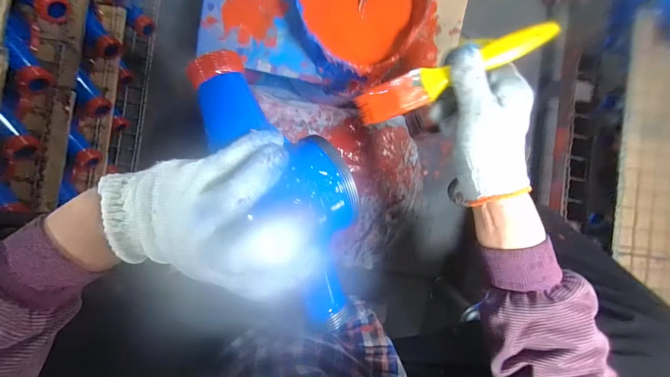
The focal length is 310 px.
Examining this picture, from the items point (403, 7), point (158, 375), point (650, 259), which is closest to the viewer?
point (158, 375)

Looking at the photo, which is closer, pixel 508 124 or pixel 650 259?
pixel 508 124

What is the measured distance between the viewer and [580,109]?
2.280 ft

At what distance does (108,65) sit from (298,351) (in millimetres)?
585

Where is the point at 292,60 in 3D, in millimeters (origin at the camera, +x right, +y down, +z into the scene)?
(-63, -190, 455)

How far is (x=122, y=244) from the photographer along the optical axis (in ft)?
0.70

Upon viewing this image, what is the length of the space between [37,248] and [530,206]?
369mm

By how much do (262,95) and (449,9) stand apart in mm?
391

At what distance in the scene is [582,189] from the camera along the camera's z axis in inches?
25.70

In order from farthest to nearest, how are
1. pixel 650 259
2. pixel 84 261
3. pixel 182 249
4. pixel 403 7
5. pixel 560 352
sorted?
pixel 650 259
pixel 403 7
pixel 560 352
pixel 84 261
pixel 182 249

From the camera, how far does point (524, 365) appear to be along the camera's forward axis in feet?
0.87

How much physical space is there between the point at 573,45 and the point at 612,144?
22.2cm

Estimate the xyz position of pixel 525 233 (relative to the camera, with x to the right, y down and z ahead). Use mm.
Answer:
(164, 39, 263)

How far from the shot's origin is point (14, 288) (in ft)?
0.64

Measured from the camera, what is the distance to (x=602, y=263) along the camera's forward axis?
1.324 ft

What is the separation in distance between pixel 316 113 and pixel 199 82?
0.47 metres

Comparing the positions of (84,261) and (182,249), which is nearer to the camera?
(182,249)

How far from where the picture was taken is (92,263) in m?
0.22

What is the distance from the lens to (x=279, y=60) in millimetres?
454

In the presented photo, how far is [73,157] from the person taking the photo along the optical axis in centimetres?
48.0

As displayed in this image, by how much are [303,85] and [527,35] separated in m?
0.48

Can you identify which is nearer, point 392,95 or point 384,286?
point 392,95

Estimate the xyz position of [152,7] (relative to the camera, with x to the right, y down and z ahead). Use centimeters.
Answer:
(-38.8, -38.5, 64.9)
